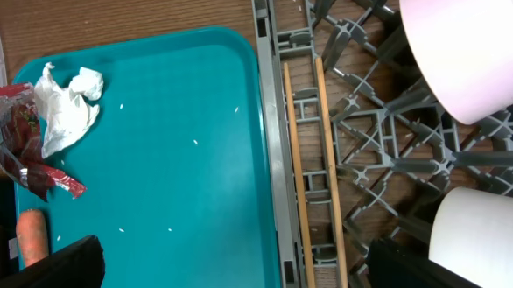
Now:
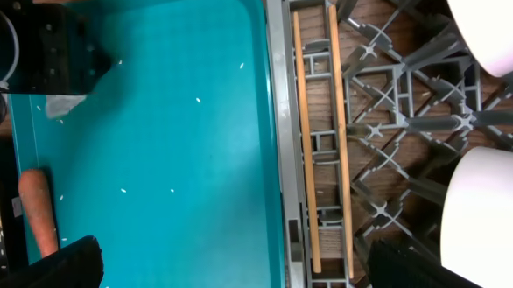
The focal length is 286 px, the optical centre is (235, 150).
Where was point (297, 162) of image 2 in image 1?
[290, 201]
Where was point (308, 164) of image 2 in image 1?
[301, 202]
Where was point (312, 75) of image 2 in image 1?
[303, 119]
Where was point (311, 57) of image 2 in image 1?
[301, 102]
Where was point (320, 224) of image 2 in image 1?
[315, 262]
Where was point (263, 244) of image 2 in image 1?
[259, 283]
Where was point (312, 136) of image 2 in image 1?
[305, 176]
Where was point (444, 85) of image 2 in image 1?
[423, 129]
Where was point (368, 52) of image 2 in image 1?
[351, 103]
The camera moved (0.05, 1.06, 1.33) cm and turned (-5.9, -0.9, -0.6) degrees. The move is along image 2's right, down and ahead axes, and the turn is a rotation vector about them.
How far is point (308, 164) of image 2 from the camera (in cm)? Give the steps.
Same point in image 1: (301, 202)
Lens distortion: small
Corrected for the turn = (301, 202) rotated by (5.9, 0.9, 0.6) degrees = (304, 173)
Shift in y = 173 - 164 = 9 px, too small to triangulate
Estimated depth: about 25.9 cm
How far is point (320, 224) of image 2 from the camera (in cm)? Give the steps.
Same point in image 1: (315, 262)
Lens distortion: small
Corrected for the turn = (315, 262) rotated by (5.9, 0.9, 0.6) degrees = (316, 230)
Shift in y = 230 - 224 = 6 px, too small to triangulate
Estimated depth: about 27.0 cm
